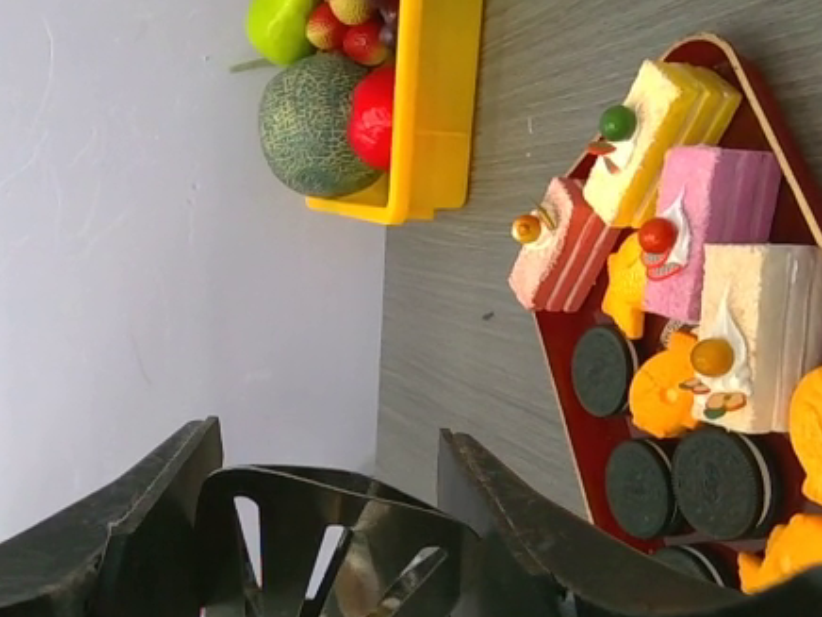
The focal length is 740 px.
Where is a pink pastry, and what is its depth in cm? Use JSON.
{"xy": [719, 193], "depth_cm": 26.7}
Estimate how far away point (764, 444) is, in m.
0.280
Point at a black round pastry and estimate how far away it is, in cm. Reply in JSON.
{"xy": [606, 357], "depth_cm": 35.8}
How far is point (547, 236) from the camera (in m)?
0.361
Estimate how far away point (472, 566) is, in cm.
10.9
